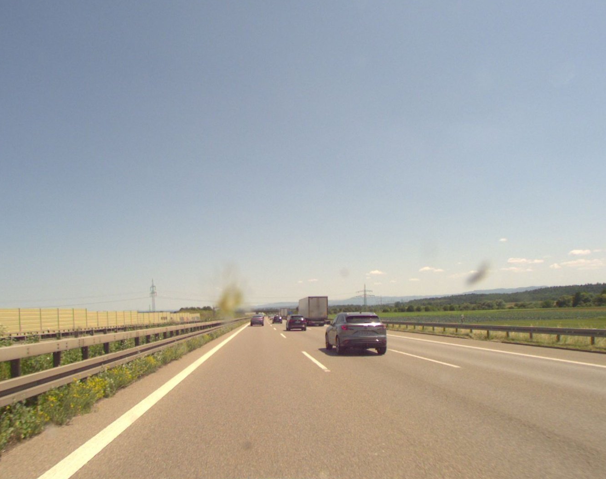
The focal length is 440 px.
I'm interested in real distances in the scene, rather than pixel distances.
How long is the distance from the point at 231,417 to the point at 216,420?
9.6 inches

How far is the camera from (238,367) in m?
12.6

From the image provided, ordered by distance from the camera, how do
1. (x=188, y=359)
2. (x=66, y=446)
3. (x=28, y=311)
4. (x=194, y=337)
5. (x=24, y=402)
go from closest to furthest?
(x=66, y=446) → (x=24, y=402) → (x=188, y=359) → (x=194, y=337) → (x=28, y=311)

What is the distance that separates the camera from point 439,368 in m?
12.3

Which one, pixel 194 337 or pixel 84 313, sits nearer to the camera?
pixel 194 337

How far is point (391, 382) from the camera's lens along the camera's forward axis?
9.80 metres

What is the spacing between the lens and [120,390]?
27.7ft

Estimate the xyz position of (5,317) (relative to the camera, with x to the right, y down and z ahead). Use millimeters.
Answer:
(-32795, 8204, 44225)

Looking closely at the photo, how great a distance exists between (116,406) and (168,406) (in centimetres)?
90

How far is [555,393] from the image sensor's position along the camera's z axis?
27.7 ft

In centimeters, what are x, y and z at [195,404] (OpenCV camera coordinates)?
(-188, 280, 716)

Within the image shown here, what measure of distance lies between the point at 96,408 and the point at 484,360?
12083mm

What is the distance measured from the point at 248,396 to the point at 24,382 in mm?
3951

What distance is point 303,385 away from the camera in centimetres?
920

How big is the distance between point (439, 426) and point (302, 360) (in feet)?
29.3

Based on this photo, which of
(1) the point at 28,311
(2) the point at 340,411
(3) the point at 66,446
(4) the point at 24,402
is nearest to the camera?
(3) the point at 66,446

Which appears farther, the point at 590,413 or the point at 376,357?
the point at 376,357

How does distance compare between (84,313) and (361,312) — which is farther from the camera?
(84,313)

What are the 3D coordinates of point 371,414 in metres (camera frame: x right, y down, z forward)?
(1.02, 2.63, 6.57)

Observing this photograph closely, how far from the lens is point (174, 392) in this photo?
8260 millimetres

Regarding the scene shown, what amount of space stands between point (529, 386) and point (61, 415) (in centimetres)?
890

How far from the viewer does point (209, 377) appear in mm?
10415

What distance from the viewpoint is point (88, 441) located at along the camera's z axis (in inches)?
191
